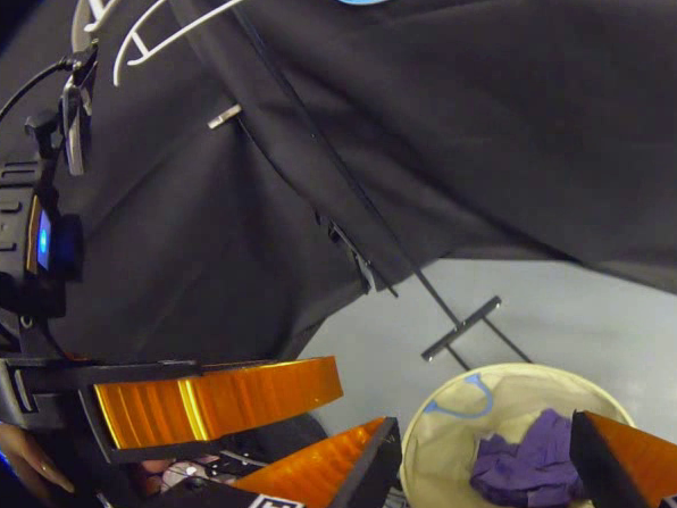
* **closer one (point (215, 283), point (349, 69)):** point (349, 69)
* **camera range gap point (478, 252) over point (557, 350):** 30.3 cm
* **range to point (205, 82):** 89.3 cm
